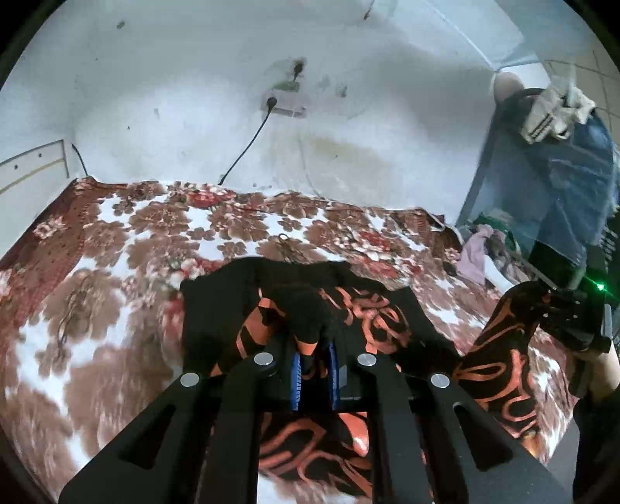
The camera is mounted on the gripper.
depth from camera for the spot at column 135, row 370
A. 6 in
B. 31 in
C. 10 in
D. 17 in
C
Who's farther from the camera here, the spot at column 324, row 342 or the spot at column 399, row 248?
A. the spot at column 324, row 342
B. the spot at column 399, row 248
B
camera to the spot at column 428, row 328 longer than camera to the spot at column 214, row 210?
A. No
B. Yes
A
